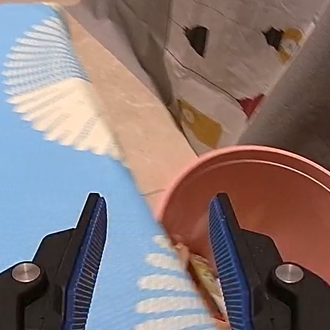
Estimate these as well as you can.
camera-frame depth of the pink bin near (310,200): 40.7 cm
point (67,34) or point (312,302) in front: Point (312,302)
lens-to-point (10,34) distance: 37.7 cm
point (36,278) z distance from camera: 7.6 cm
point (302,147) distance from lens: 44.7 cm
